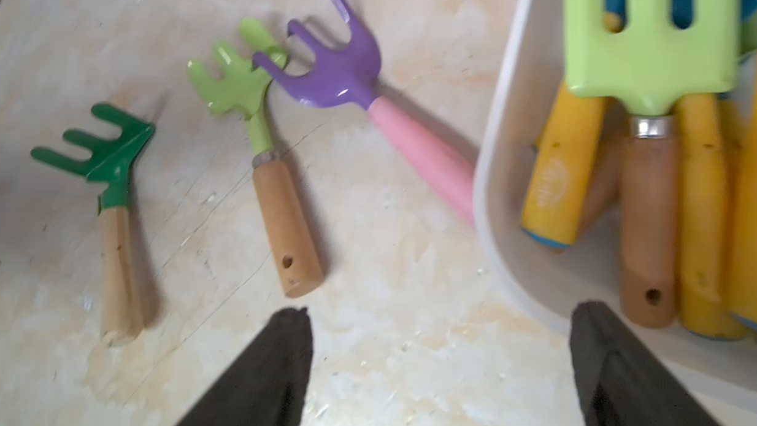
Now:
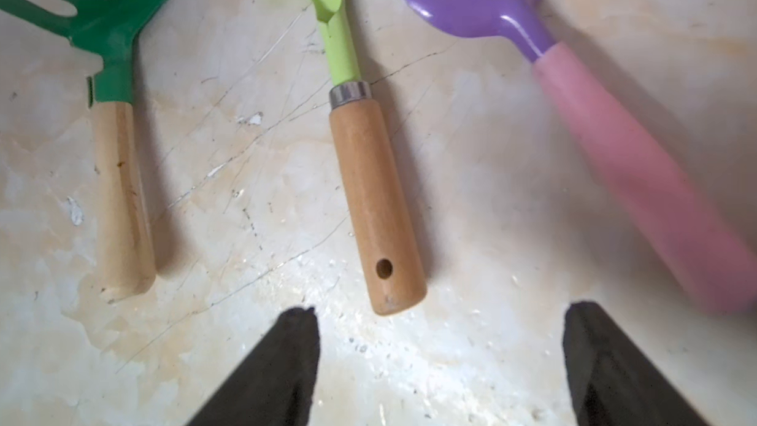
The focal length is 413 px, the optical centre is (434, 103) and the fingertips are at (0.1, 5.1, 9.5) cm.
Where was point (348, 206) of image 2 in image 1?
[267, 232]
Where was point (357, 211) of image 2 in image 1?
[270, 230]
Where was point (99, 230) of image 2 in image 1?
[103, 301]
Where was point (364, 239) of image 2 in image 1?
[275, 248]
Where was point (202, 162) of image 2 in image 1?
[176, 238]
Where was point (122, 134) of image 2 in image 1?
[121, 228]
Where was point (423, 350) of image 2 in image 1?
[328, 325]
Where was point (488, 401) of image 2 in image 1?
[373, 349]
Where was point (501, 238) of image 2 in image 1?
[370, 232]
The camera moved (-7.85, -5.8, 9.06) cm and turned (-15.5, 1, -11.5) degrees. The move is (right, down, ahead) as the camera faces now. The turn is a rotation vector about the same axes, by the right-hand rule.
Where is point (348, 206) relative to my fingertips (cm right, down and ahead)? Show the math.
Same point in image 1: (267, 232)
Lens distortion: small
Corrected for the turn = (267, 232) rotated by (15.5, -1, 11.5) degrees = (254, 82)
Disparity in y = 82 − 206 = -124 px
Pixels from centre = 82 − 103 = -21 px
Depth = (focal length × move down − pixels from centre × move ahead) ÷ disparity = (413 × (-5.8) − (-21) × 9.06) ÷ (-124) = (-2395.4 − (-190.26)) ÷ (-124) = -2205.14 ÷ (-124) = 17.8 cm
Right of the camera ≈ -3.7 cm
Down from the camera ≈ 4.1 cm
From the fingertips = (right, down, depth) − fingertips = (-3.7, 4.1, 17.8) − (0.1, 5.1, 9.5) = (-3.8, -1.0, 8.3) cm
Between the fingers? no
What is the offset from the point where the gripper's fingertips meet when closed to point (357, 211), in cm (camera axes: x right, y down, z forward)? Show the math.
Same point in image 1: (270, 230)
Lens distortion: small
Corrected for the turn = (270, 230) rotated by (15.5, -1, 11.5) degrees = (257, 81)
Disparity in y = 81 − 211 = -130 px
Pixels from centre = 81 − 103 = -22 px
Depth = (focal length × move down − pixels from centre × move ahead) ÷ disparity = (413 × (-5.8) − (-22) × 9.06) ÷ (-130) = (-2395.4 − (-199.32)) ÷ (-130) = -2196.08 ÷ (-130) = 16.9 cm
Right of the camera ≈ -3.1 cm
Down from the camera ≈ 4.1 cm
From the fingertips = (right, down, depth) − fingertips = (-3.1, 4.1, 16.9) − (0.1, 5.1, 9.5) = (-3.2, -1.0, 7.4) cm
Between the fingers? no
